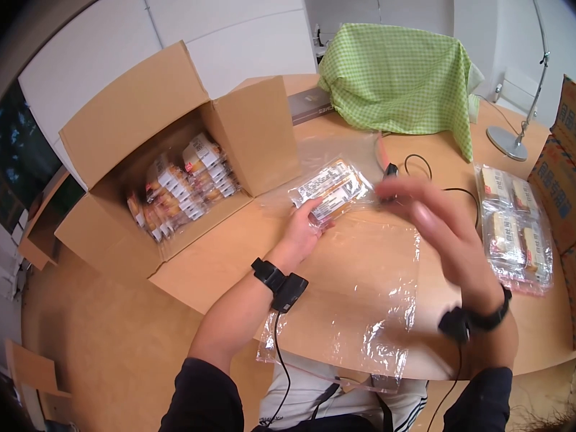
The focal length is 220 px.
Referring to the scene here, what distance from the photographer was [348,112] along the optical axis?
0.65 meters

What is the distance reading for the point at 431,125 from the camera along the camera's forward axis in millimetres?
556

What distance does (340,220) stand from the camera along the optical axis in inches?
18.16

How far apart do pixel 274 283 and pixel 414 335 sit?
26.3 centimetres

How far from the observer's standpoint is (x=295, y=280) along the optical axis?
0.36m

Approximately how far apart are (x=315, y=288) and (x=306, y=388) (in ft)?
1.07

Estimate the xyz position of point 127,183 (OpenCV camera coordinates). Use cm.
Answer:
(-42.1, -8.4, 46.2)

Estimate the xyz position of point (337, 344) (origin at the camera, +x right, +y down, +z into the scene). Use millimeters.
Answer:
(82, 218, 324)

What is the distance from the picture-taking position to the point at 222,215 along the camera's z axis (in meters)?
0.54

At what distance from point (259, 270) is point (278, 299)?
6.2 centimetres

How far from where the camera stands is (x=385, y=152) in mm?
543

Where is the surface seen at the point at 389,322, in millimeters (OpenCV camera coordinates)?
(172, 184, 320)

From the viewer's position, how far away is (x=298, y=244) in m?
0.38

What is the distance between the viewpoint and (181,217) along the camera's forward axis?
528 millimetres

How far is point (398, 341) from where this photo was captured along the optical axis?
0.29m

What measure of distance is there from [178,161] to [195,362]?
451 millimetres

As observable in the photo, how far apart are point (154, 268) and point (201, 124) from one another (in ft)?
1.26
